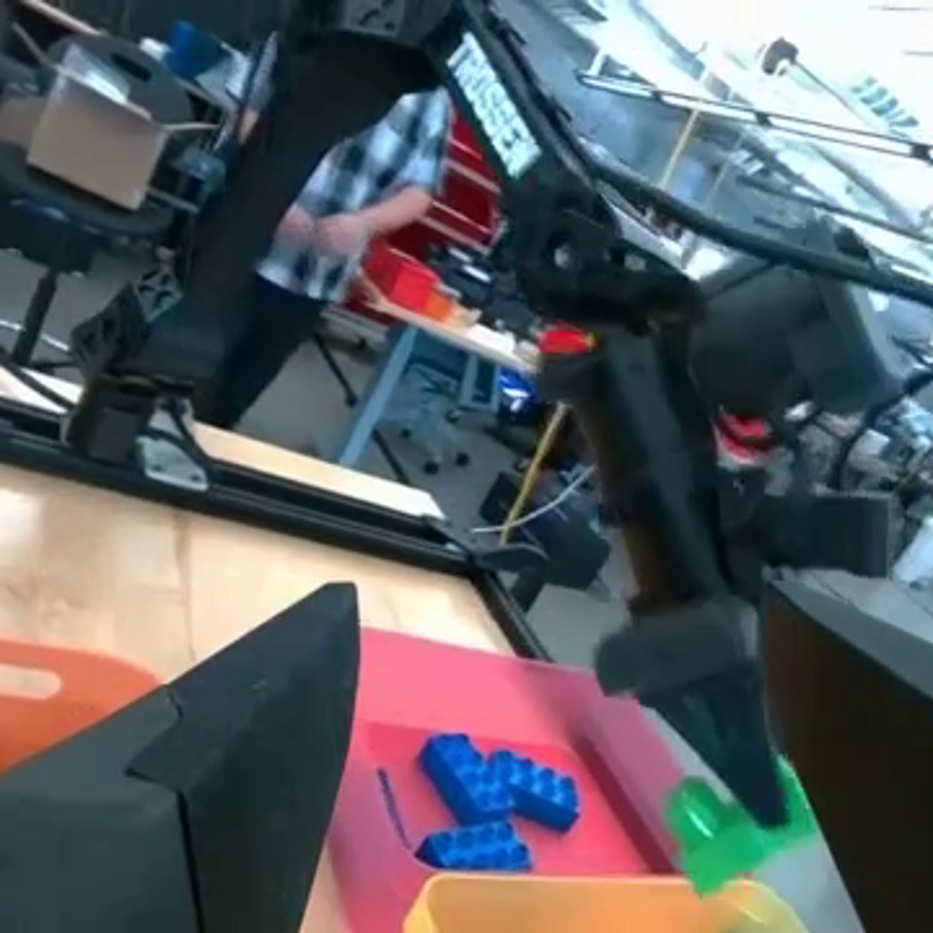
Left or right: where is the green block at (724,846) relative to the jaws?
right

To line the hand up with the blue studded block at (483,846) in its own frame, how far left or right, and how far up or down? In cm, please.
left 0.8 / down 31.1

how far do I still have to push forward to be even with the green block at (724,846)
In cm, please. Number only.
17.1

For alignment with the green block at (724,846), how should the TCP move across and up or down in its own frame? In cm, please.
right 9.0 / down 20.8

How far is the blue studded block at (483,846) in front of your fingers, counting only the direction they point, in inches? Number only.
10.8

